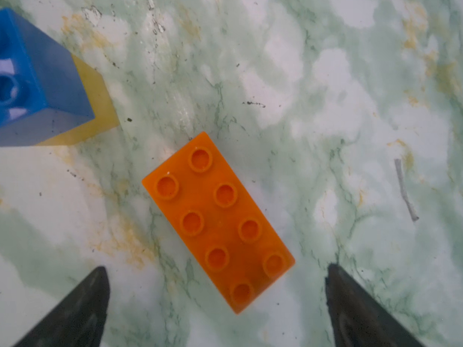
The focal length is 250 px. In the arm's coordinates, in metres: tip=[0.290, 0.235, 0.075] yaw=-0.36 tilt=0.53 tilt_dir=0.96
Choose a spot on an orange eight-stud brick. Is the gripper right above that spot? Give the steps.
Orange eight-stud brick: pixel (217, 221)
Where the gripper would land: (221, 274)
Error right in the image ≈ -0.002 m
Error up in the image ≈ 0.020 m
Image right, in the arm's axes = (cos(yaw), sin(yaw)) = (cos(-0.36), sin(-0.36)) = (0.936, -0.352)
Image up, in the arm's axes = (-sin(yaw), cos(yaw)) = (0.352, 0.936)
Move = error right · image right + error up · image up = -0.002 · (0.936, -0.352) + 0.020 · (0.352, 0.936) = (0.005, 0.019) m
New position = tip + move = (0.290, 0.235) + (0.005, 0.019) = (0.295, 0.254) m
Distance to move = √(0.005² + 0.019²) = 0.01965 m
Lined up (within 0.02 m)? 0.01965 < 0.02, so yes
